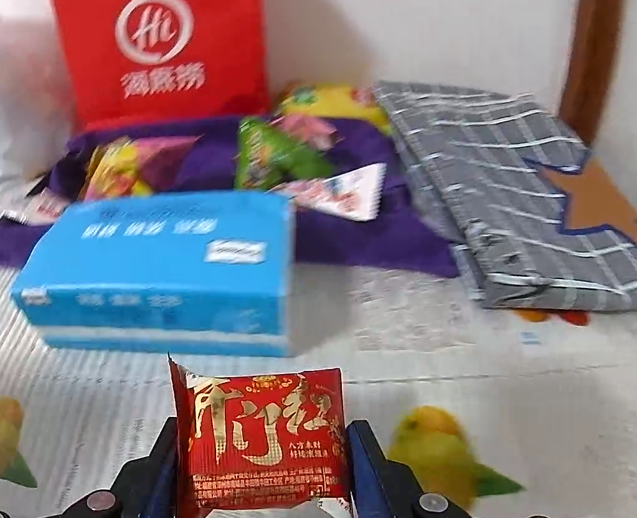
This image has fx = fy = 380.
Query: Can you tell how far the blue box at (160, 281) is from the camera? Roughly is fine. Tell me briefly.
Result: Depth: 17 cm.
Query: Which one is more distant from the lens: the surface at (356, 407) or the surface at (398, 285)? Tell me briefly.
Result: The surface at (398, 285).
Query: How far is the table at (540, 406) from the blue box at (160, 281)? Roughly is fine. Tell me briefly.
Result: 22 cm or so.
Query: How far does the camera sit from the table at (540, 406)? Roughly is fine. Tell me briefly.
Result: Approximately 19 cm.
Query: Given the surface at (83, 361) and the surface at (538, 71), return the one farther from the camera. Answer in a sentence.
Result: The surface at (538, 71) sits farther back.
